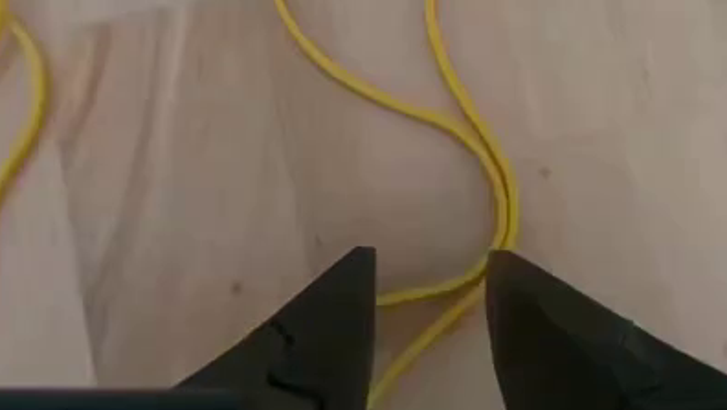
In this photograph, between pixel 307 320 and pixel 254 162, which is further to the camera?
pixel 254 162

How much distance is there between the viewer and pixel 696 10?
0.386 ft

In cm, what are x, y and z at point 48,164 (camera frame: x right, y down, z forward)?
(-6.5, -0.8, 12.5)

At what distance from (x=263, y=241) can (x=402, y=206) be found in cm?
2.9

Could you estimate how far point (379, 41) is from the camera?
0.122 meters

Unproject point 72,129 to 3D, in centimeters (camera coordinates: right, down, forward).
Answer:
(-6.0, -1.6, 12.5)

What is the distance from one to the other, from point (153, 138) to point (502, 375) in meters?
0.082

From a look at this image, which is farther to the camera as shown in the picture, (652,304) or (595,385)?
(652,304)

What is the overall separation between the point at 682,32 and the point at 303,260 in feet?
0.296

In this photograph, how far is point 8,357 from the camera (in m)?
0.122

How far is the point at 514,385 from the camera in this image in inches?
3.58

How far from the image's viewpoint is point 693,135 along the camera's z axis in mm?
116

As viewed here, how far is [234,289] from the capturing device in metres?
0.120

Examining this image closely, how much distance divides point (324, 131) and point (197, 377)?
0.222 feet

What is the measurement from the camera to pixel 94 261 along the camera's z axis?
12.2 centimetres

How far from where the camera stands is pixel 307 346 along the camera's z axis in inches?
2.72

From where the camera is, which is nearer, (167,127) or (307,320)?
(307,320)

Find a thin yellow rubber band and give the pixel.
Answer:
(502, 205)
